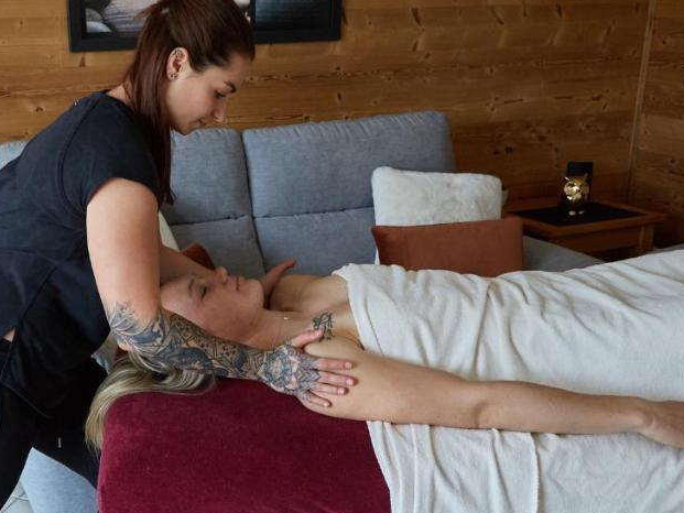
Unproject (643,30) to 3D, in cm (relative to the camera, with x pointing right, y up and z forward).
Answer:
(135, 102, 463)

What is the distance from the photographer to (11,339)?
149 centimetres

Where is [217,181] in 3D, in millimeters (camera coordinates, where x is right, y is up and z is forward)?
(-413, 248, 3140)

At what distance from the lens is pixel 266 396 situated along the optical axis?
1692mm

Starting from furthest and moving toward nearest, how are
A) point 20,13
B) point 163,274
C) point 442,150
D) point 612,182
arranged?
point 612,182 → point 442,150 → point 20,13 → point 163,274

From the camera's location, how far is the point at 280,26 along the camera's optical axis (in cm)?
360

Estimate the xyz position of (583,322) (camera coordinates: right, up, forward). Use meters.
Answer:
(0.45, -0.13, 1.87)

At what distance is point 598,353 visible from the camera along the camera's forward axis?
1.81 meters

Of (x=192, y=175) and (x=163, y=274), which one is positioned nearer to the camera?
(x=163, y=274)

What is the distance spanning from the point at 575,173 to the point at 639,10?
36.5 inches

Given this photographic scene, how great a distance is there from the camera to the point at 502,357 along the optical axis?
1.78 m

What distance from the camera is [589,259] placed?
3271 mm

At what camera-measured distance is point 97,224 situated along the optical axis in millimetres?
1387

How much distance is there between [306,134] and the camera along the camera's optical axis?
337 cm

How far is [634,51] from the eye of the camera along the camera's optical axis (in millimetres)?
4635

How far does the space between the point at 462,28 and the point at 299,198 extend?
122cm

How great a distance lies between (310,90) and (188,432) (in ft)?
7.88

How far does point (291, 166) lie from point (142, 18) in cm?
72

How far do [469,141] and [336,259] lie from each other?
1.21 m

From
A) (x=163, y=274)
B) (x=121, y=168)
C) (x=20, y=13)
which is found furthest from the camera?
(x=20, y=13)

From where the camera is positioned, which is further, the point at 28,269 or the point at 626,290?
the point at 626,290

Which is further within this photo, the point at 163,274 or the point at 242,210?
the point at 242,210

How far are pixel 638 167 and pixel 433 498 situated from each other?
3.60m
